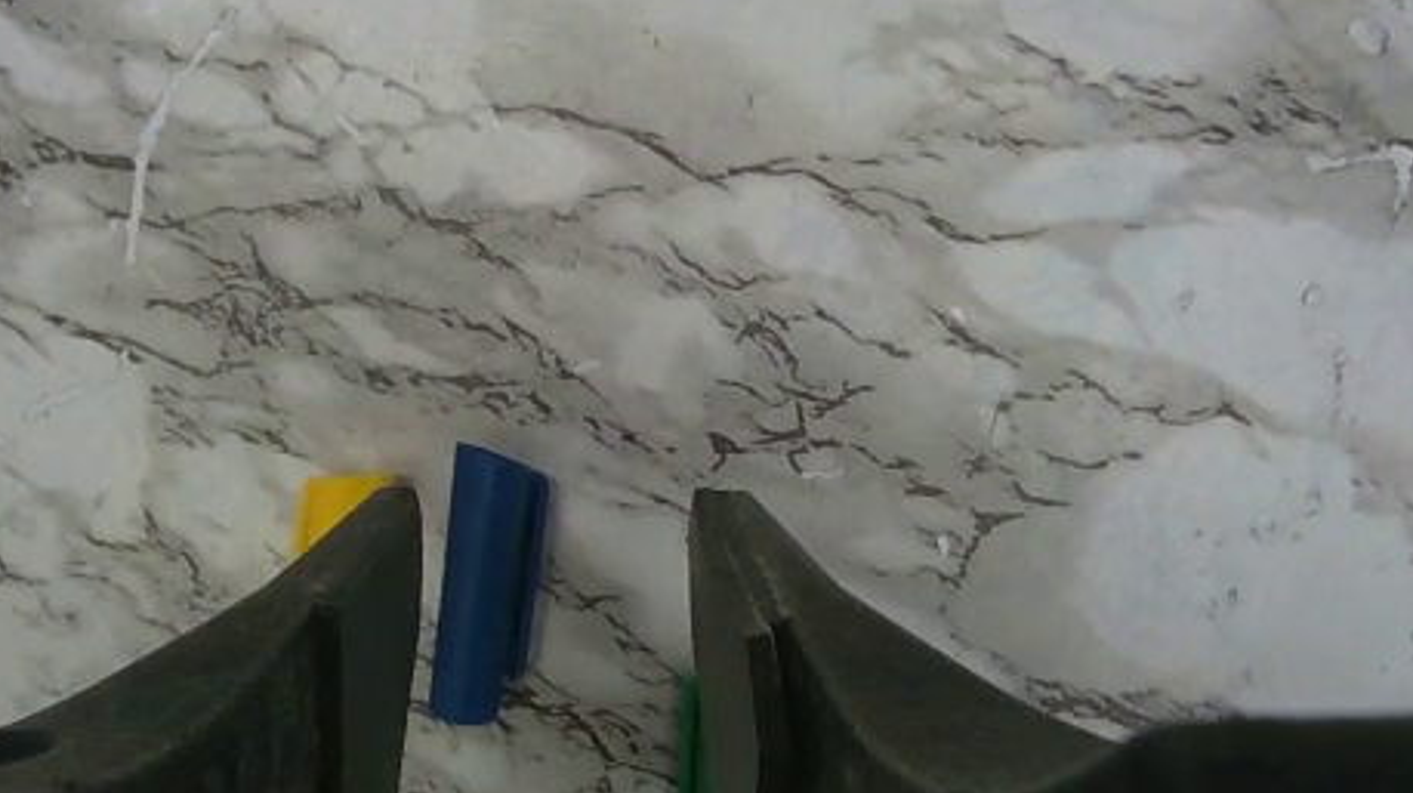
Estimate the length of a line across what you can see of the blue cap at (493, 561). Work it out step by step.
True size ≈ 4.0 cm
Edge pixels: (476, 723), (504, 459)
Size in pixels = sqrt((504 - 476)^2 + (723 - 459)^2) = 265 px
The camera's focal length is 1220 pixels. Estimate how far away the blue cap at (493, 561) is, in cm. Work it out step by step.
Distance = focal length * true size / size in pixels = 1220 * 4.0 / 265 = 18.4 cm
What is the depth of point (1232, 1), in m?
0.180
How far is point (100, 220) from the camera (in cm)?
19.2
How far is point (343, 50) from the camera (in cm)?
18.8
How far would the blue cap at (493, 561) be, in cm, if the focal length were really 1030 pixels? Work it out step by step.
Distance = focal length * true size / size in pixels = 1030 * 4.0 / 265 = 15.5 cm
